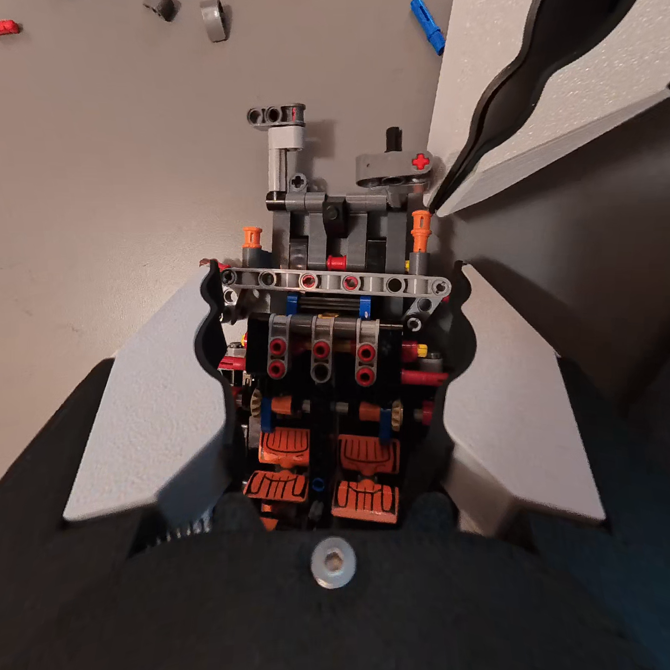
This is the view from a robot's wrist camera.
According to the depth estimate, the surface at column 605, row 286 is 0.15 metres from the camera.
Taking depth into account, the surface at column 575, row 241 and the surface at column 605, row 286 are 0.02 metres apart.
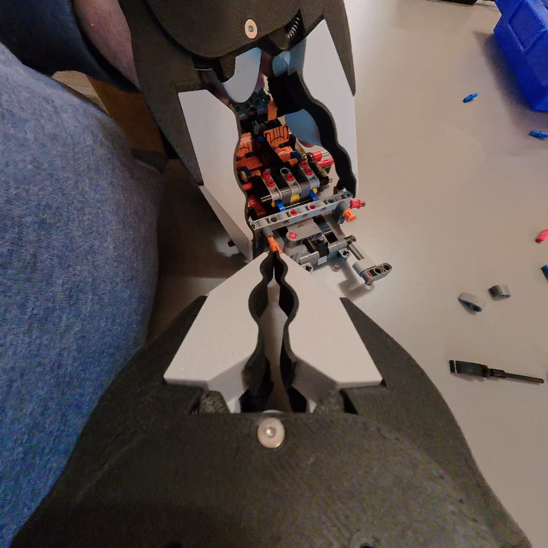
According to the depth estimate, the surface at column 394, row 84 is 0.28 metres from the camera.
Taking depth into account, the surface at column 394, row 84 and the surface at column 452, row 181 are 0.16 metres apart.
